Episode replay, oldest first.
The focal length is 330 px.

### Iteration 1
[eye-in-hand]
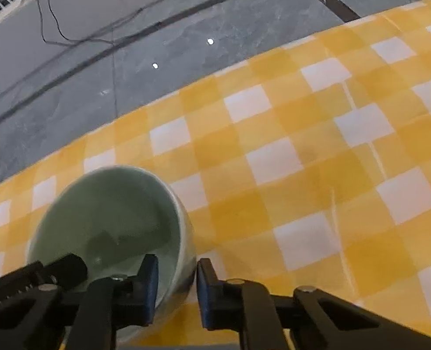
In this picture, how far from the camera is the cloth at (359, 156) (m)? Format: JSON {"value_m": 0.188}
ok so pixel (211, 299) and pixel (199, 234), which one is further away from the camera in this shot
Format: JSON {"value": "pixel (199, 234)"}

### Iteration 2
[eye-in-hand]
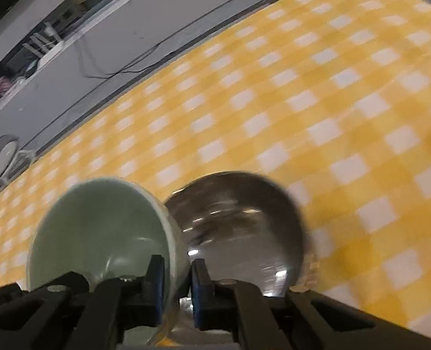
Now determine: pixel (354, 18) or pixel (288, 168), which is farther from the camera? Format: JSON {"value": "pixel (354, 18)"}
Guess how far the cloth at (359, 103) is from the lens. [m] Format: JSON {"value_m": 0.338}
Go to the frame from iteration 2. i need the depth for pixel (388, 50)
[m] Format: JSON {"value_m": 0.357}
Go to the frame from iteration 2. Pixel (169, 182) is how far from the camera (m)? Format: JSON {"value_m": 0.410}

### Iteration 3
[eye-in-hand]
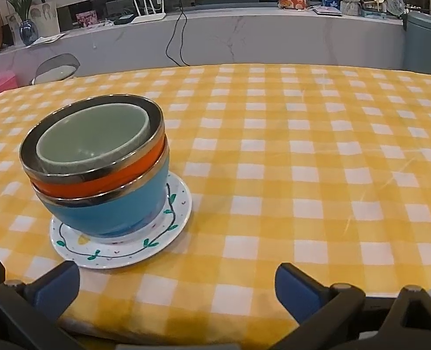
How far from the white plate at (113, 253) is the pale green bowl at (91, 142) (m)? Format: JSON {"value_m": 0.103}
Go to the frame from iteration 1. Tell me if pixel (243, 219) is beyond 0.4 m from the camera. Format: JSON {"value": false}
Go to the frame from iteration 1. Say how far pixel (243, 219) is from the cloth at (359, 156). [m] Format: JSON {"value_m": 0.081}
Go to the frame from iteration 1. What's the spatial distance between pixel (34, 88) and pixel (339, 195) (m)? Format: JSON {"value_m": 1.384}
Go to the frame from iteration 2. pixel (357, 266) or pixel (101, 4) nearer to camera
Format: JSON {"value": "pixel (357, 266)"}
